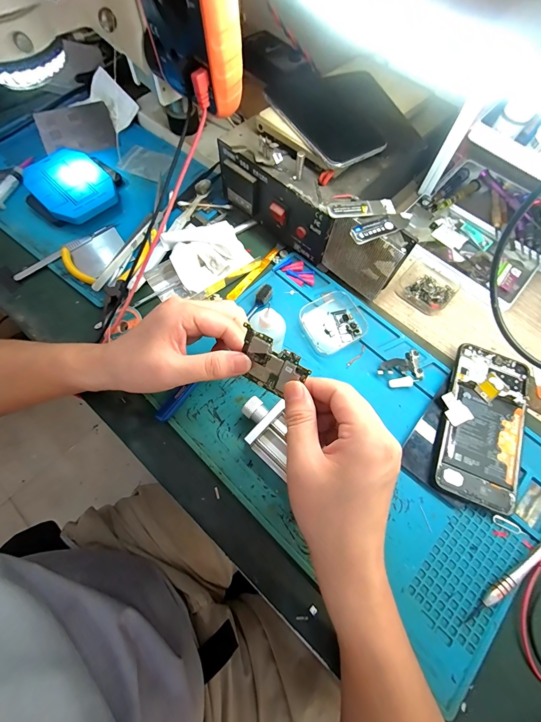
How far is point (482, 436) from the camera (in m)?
0.299
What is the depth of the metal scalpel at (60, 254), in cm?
37.7
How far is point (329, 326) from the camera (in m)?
0.338
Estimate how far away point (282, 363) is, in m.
0.232
